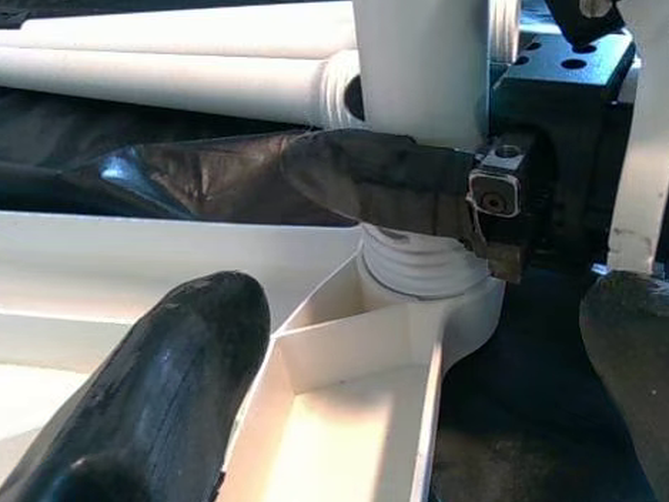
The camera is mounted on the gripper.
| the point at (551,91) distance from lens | 129 mm |
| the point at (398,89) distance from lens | 146 mm |
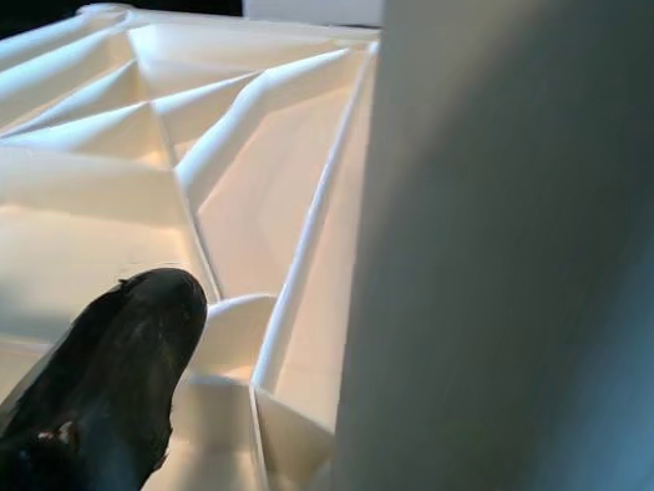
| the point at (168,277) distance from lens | 92 mm |
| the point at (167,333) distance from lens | 80 mm |
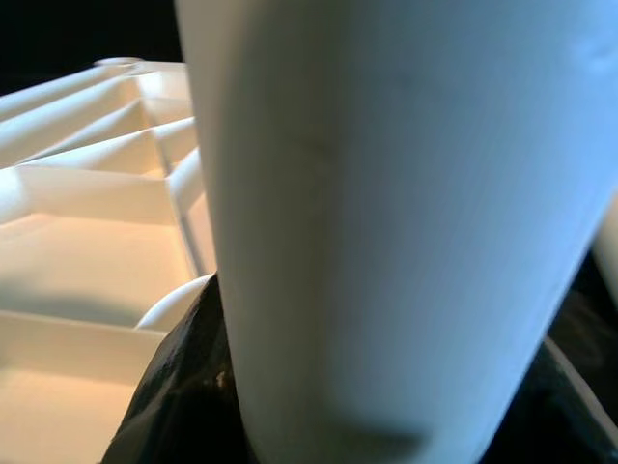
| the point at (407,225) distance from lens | 49 mm |
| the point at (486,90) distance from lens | 43 mm |
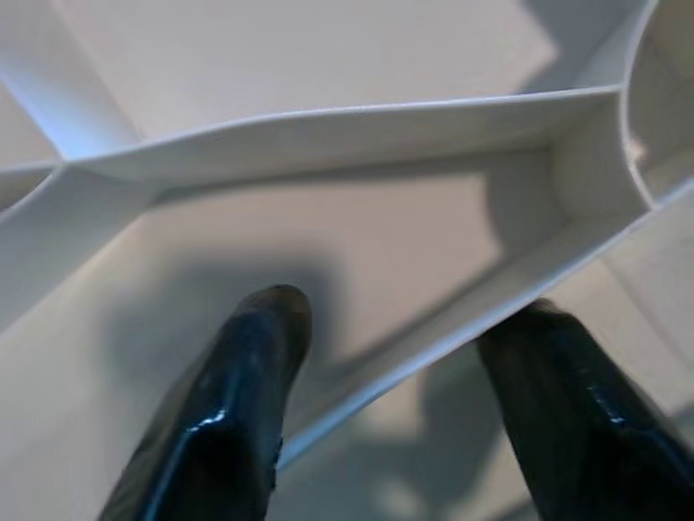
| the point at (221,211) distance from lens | 119 mm |
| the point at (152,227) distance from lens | 121 mm |
